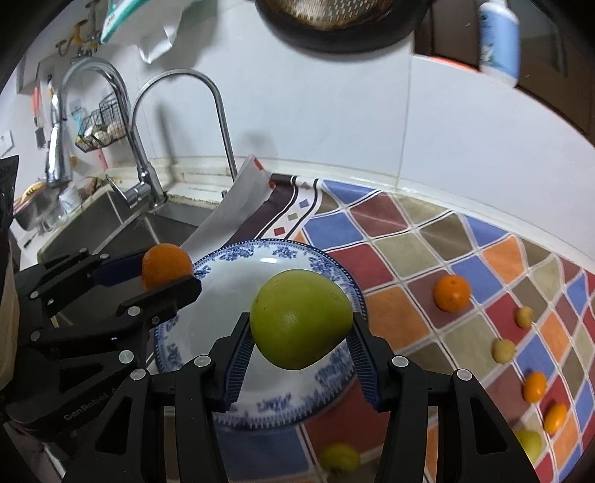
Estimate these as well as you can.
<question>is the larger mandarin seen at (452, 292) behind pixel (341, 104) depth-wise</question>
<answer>No</answer>
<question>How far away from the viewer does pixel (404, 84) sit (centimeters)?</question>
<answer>20.6 cm</answer>
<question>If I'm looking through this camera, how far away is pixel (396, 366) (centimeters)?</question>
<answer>7.0 cm</answer>
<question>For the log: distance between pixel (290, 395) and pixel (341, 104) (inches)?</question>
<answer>13.5 in</answer>
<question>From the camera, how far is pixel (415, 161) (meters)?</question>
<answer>0.274 m</answer>
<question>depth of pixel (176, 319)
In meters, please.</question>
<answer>0.214 m</answer>
